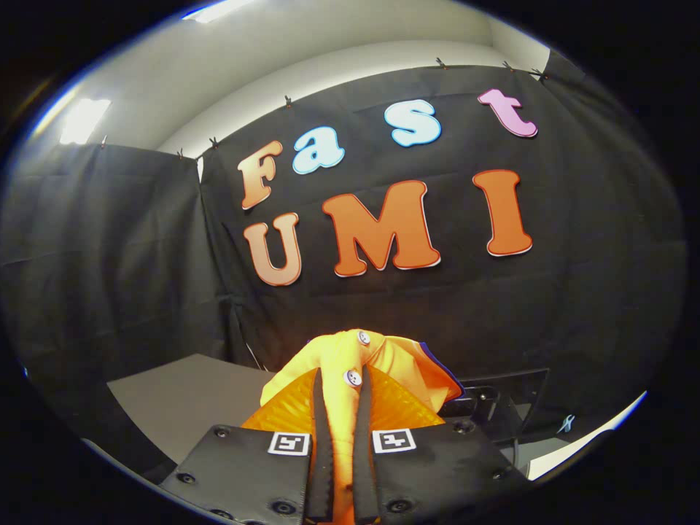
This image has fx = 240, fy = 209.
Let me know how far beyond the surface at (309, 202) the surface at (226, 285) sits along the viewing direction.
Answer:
The surface at (226, 285) is more remote from the camera than the surface at (309, 202) by 19.9 centimetres.
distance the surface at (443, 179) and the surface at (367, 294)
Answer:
The surface at (367, 294) lies at a distance from the surface at (443, 179) of about 53.2 centimetres.
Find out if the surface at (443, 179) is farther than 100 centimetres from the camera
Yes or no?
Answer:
No.
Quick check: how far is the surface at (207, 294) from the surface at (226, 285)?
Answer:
The surface at (207, 294) and the surface at (226, 285) sit about 11.9 centimetres from each other.
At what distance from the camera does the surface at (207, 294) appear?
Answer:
From where the picture was taken, the surface at (207, 294) is about 100.2 centimetres away.
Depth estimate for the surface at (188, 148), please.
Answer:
The surface at (188, 148) appears at a camera distance of 125.1 centimetres.
